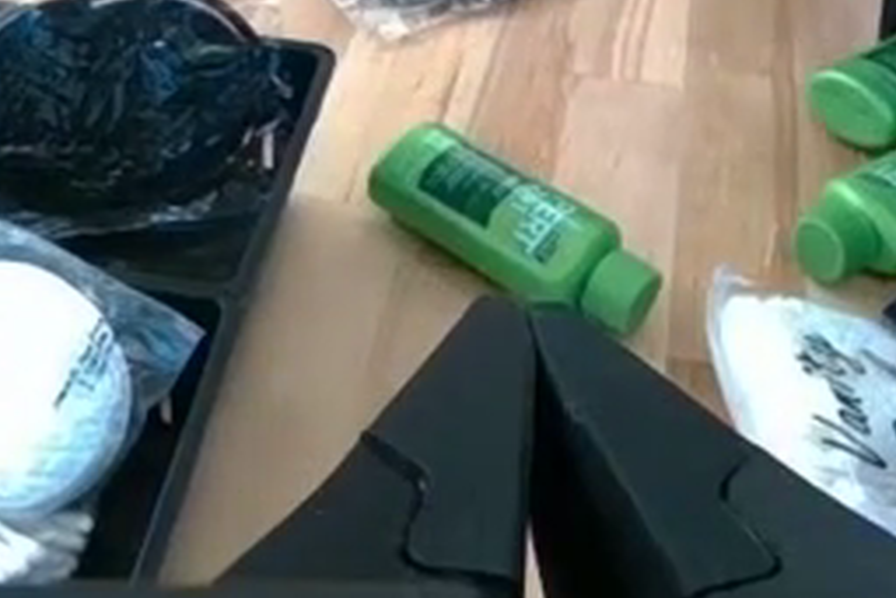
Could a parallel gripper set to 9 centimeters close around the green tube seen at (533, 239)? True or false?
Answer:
True
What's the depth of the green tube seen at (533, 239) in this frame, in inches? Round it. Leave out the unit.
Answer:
14
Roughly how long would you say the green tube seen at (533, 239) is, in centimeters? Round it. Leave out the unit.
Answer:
10
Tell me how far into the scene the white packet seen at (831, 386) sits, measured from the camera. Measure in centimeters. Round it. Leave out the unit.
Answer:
30
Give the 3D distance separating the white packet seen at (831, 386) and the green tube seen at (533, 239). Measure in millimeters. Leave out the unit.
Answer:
99
